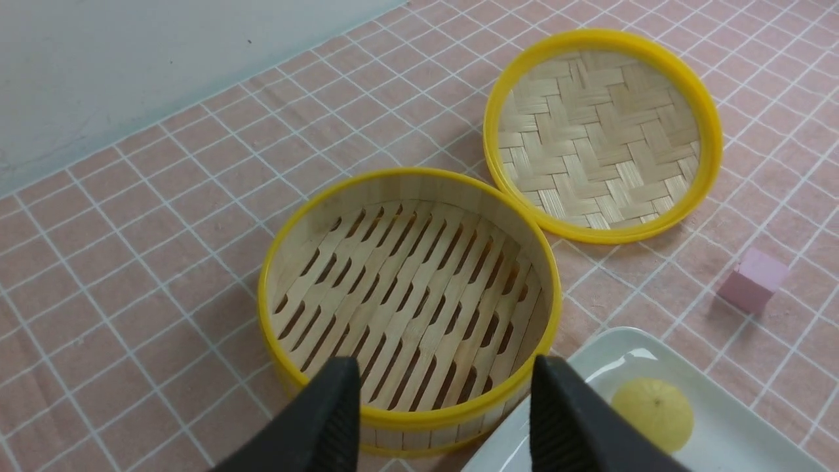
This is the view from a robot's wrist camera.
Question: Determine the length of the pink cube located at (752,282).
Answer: about 0.049 meters

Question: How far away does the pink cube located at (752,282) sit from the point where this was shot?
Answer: about 0.484 meters

